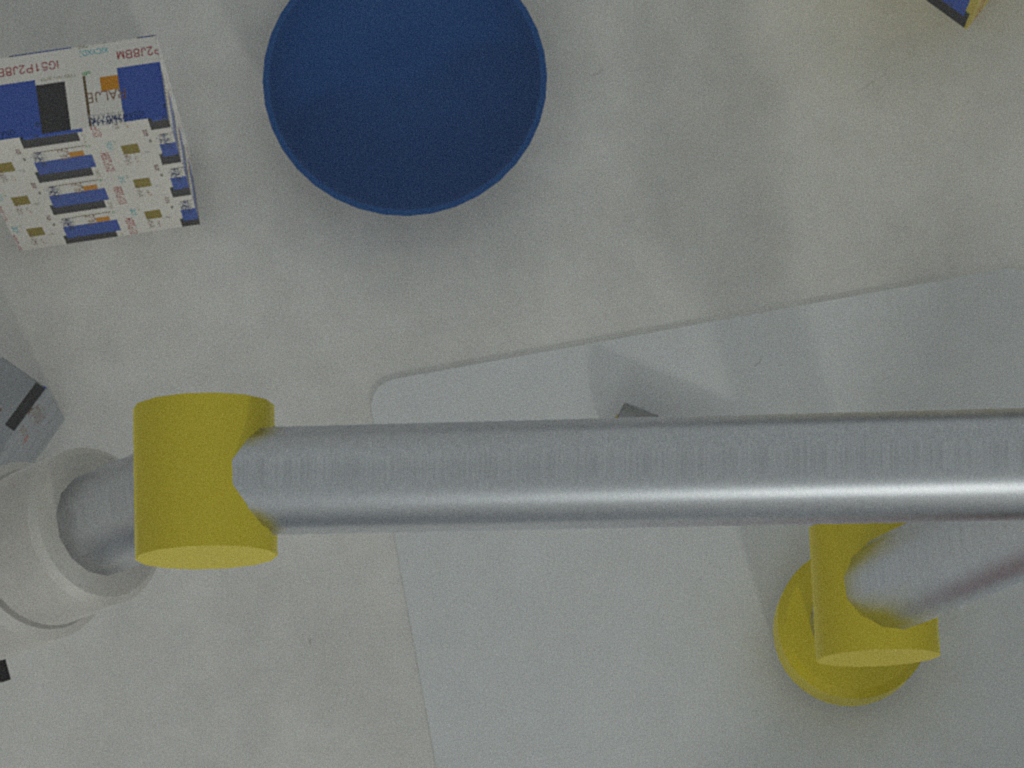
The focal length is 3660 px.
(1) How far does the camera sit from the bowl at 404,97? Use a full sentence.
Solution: The estimated depth of the bowl at 404,97 from the camera is 5.8 ft.
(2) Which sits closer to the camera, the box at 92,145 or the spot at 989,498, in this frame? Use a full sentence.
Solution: Between the box at 92,145 and the spot at 989,498, the one closer to the camera is the spot at 989,498.
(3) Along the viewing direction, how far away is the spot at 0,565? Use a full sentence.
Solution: The camera is separated from the spot at 0,565 by 4.8 ft.
